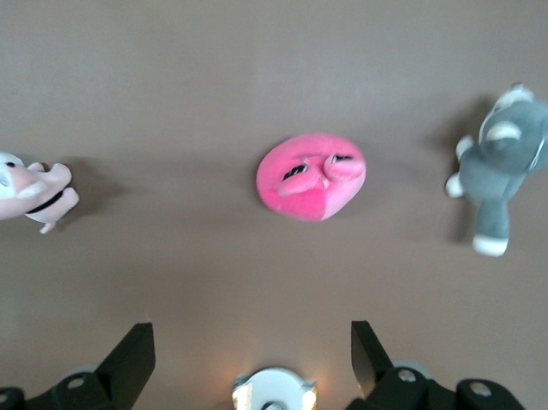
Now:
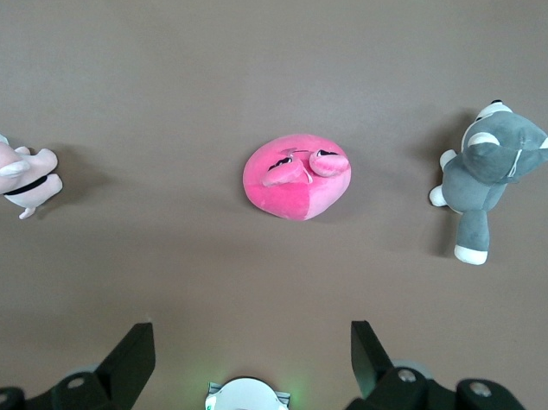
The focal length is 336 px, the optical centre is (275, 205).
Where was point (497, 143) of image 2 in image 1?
[517, 137]
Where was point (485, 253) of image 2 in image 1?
[505, 241]
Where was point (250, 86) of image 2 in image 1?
[257, 86]
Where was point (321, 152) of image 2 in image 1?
[335, 157]
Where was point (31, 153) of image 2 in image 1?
[45, 169]
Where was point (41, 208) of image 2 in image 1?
[61, 221]
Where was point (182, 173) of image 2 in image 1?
[195, 178]
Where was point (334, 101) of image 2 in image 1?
[345, 95]
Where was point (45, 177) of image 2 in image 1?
[61, 192]
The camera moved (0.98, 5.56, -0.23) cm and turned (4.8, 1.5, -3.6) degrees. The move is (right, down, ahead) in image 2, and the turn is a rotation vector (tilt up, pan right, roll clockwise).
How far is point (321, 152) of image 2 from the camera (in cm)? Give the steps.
Same point in image 1: (335, 157)
Lens distortion: small
Corrected for the turn = (335, 157) rotated by (-4.8, -1.5, 3.6) degrees = (328, 189)
Parallax in y = 189 - 152 = 37 px
Pixels from centre = 189 - 205 = -16 px
Depth = (focal length * move down - pixels from centre * move ahead) / parallax = (336 * 5.56 - (-16) * (-0.23)) / 37 = (1868.16 - 3.68) / 37 = 1864.48 / 37 = 50.4 cm
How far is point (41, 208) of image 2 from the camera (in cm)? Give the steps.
Same point in image 1: (61, 221)
Lens distortion: small
Corrected for the turn = (61, 221) rotated by (-4.8, -1.5, 3.6) degrees = (46, 236)
Parallax in y = 236 - 208 = 28 px
Pixels from centre = 236 - 205 = 31 px
Depth = (focal length * move down - pixels from centre * move ahead) / parallax = (336 * 5.56 - 31 * (-0.23)) / 28 = (1868.16 - (-7.13)) / 28 = 1875.29 / 28 = 67.0 cm
